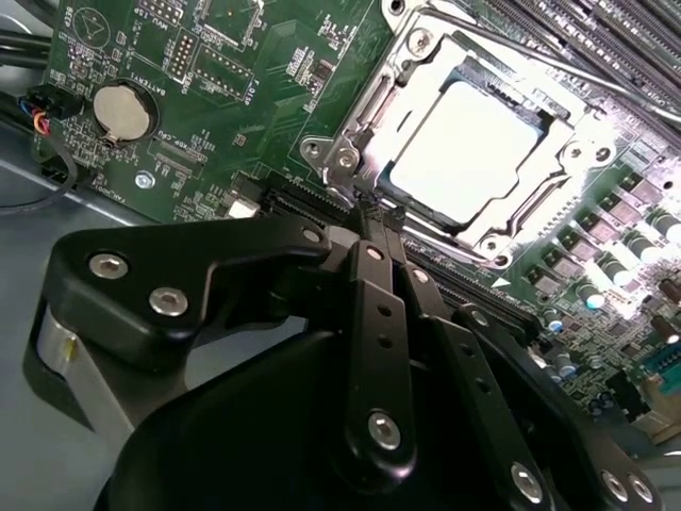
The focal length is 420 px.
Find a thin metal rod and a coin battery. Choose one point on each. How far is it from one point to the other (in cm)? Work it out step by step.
Thin metal rod: at (585, 75), depth: about 14.2 cm
Coin battery: at (122, 112), depth: about 15.0 cm
Offset in the image plane: about 16.2 cm
Depth offset = 15.0 - 14.2 = 0.8 cm
Distance = sqrt(offset in the image plane^2 + depth offset^2) = sqrt(16.2^2 + 0.8^2) = 16.2 cm
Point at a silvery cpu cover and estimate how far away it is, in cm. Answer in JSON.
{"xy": [362, 128], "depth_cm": 15.0}
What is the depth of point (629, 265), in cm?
18.1
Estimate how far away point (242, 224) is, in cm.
10.3
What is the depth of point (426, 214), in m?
0.17
